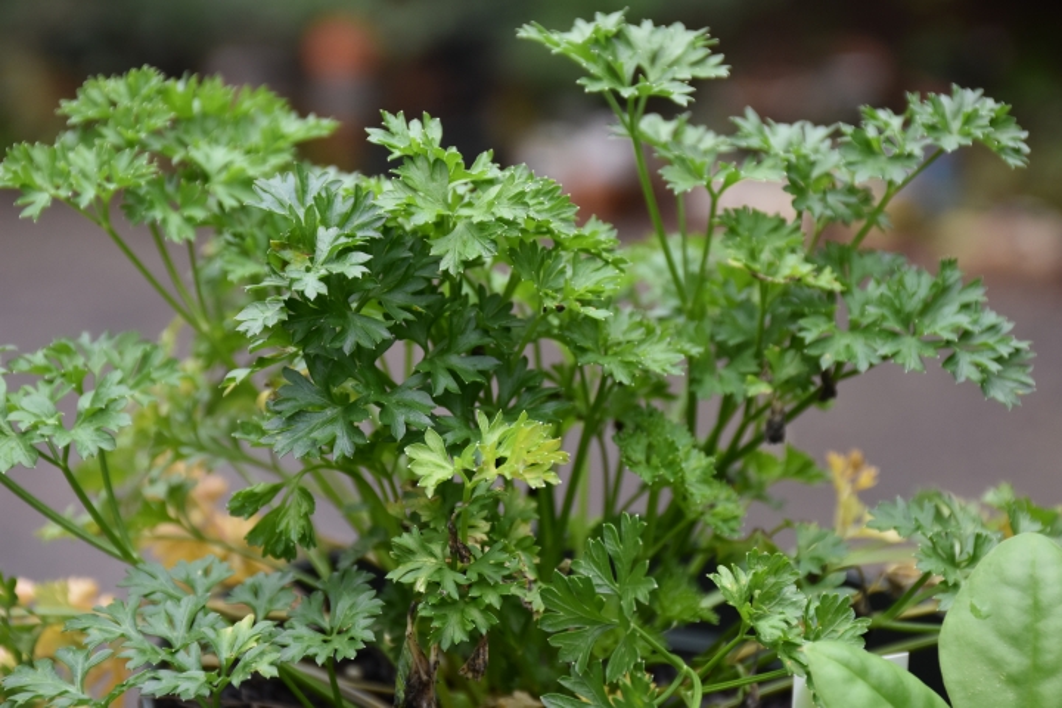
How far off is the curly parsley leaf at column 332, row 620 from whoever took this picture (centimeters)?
35.8
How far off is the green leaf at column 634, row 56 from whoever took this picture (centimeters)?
38.3
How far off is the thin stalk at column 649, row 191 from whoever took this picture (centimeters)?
39.3
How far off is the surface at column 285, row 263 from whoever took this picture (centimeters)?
34.3
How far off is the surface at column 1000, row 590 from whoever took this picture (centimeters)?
33.9
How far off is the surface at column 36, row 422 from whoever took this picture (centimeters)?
36.1
